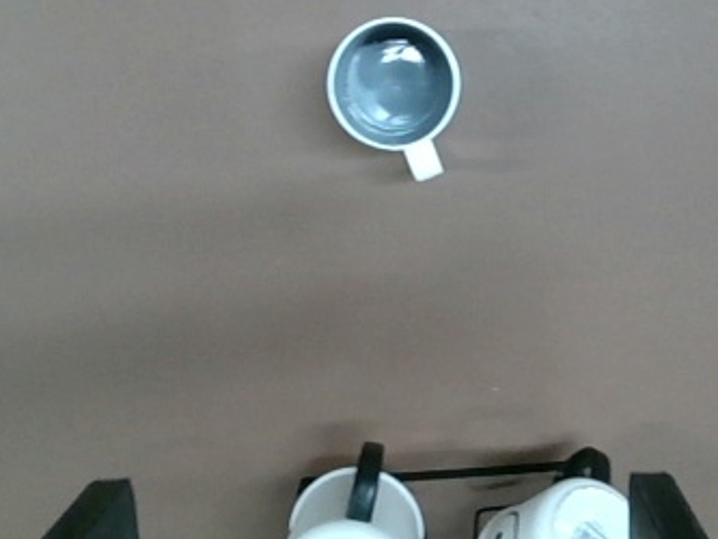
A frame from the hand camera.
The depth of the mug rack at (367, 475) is 55.9 centimetres.
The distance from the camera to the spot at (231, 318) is 66.0 centimetres.
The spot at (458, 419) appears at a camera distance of 66.5 centimetres.
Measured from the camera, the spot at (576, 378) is 65.0 centimetres away.
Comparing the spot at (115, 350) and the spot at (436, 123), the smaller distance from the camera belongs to the spot at (436, 123).
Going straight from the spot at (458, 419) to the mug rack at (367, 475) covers 12.9 centimetres.
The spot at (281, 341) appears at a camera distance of 66.1 centimetres.
